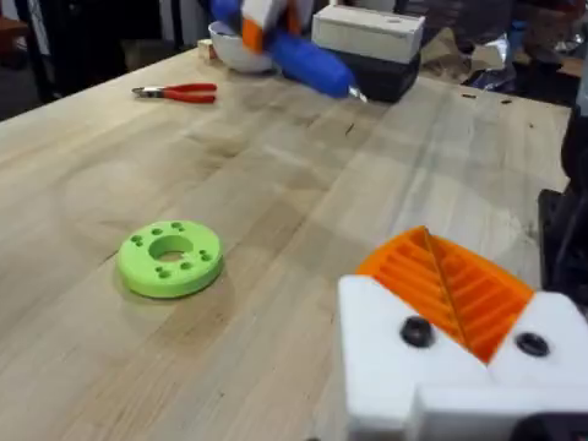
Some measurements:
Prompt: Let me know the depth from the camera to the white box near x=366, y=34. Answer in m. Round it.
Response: 0.78 metres

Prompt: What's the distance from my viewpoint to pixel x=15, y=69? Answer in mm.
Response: 3090 millimetres

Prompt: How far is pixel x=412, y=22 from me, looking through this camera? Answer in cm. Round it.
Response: 81 centimetres

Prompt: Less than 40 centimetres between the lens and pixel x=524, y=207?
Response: No

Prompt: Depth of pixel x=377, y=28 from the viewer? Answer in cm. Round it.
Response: 77 centimetres

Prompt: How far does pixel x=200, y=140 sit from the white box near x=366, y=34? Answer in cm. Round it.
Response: 37 centimetres

